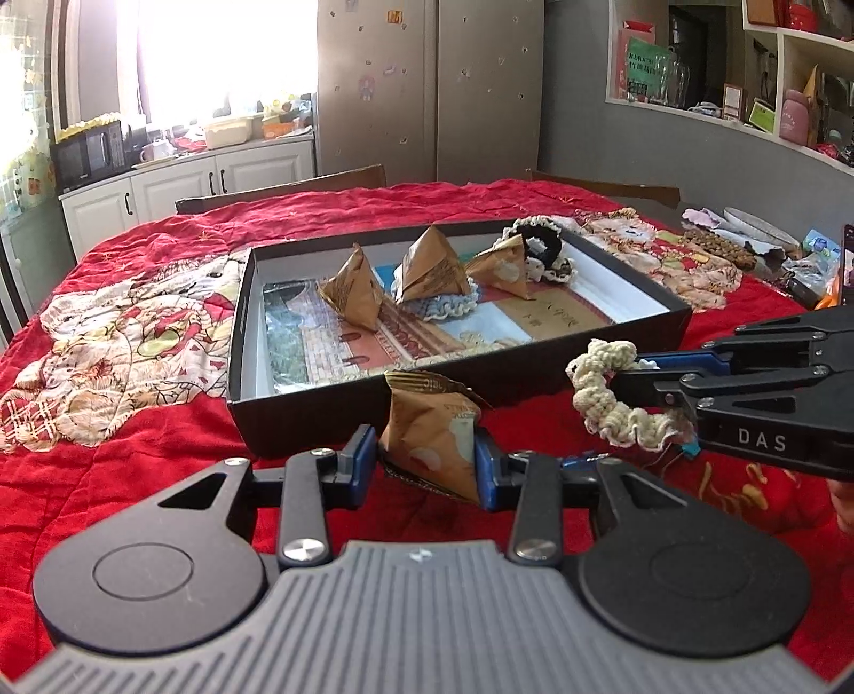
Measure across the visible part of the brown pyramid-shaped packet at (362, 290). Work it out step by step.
Real size: about 3.8 cm
Opposite edges: (341, 315), (375, 275)
Size in the image = sqrt((375 - 341)^2 + (315 - 275)^2) = 52 px
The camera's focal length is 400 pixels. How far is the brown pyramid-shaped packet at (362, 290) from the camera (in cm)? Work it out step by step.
Depth = focal length * real size / size in the image = 400 * 3.8 / 52 = 29.2 cm
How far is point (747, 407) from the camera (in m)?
0.111
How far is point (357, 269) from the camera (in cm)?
27.7
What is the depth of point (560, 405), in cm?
23.1
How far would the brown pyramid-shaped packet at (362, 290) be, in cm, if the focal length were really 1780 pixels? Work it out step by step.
Depth = focal length * real size / size in the image = 1780 * 3.8 / 52 = 130.1 cm
